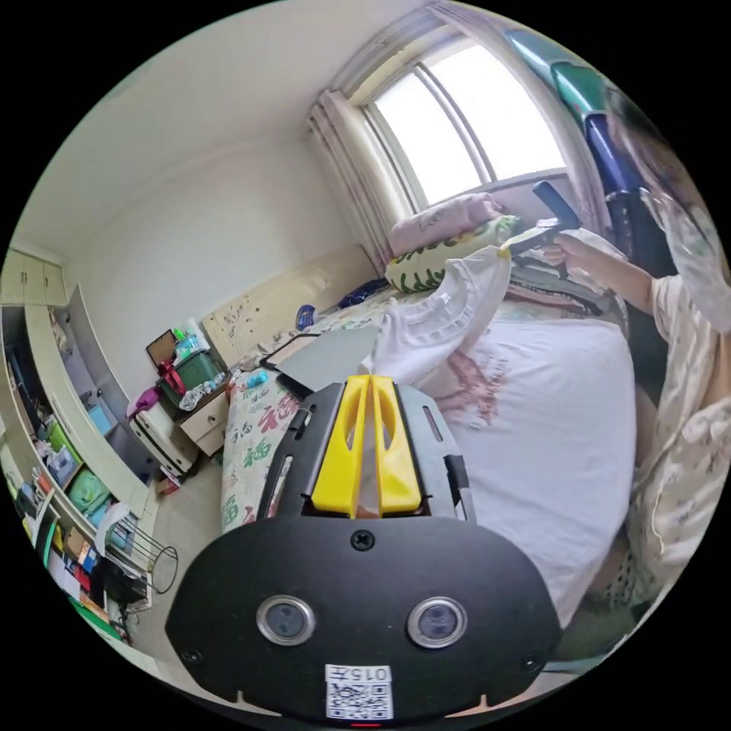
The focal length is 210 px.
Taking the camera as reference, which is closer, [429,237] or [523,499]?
[523,499]

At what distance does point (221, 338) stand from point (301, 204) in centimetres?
335.5

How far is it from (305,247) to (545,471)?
5004 millimetres

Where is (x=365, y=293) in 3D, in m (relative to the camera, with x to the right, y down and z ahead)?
(-0.045, -1.517, 3.932)

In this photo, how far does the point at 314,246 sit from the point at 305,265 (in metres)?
0.515

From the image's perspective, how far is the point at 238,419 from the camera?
162.8cm

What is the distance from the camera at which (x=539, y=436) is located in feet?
1.532

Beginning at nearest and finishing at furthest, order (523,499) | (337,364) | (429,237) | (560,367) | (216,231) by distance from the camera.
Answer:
(523,499)
(560,367)
(337,364)
(429,237)
(216,231)

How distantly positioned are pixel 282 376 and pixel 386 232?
11.205 feet

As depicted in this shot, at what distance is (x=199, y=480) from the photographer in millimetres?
2674

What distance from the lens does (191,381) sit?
2.808 m

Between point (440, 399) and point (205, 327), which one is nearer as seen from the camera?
point (440, 399)

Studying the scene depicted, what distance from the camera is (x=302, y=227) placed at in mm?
3901

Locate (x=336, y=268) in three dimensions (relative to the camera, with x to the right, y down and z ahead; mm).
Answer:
(-694, -2321, 4407)

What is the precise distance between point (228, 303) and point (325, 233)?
8.471 ft

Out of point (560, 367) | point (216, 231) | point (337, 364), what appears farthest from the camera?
point (216, 231)

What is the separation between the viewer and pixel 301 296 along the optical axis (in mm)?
4092

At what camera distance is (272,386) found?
192.7 cm

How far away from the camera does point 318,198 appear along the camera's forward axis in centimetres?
388.4

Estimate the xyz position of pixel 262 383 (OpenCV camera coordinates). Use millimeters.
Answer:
(-1159, 111, 2203)

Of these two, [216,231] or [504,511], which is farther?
[216,231]

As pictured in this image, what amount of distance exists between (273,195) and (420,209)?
3.116 metres

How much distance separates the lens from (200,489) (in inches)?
96.05
